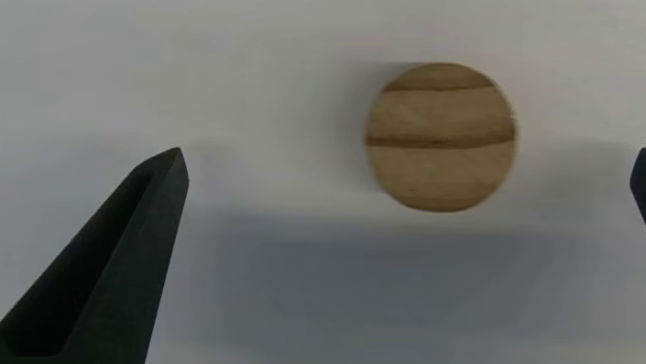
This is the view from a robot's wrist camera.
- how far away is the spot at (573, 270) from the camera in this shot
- 147 mm
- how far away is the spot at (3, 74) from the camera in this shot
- 157 mm
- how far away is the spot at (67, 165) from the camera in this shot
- 160 mm
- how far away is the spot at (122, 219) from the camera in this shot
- 100 mm
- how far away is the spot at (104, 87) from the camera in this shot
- 153 mm
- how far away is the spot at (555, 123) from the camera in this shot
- 139 mm
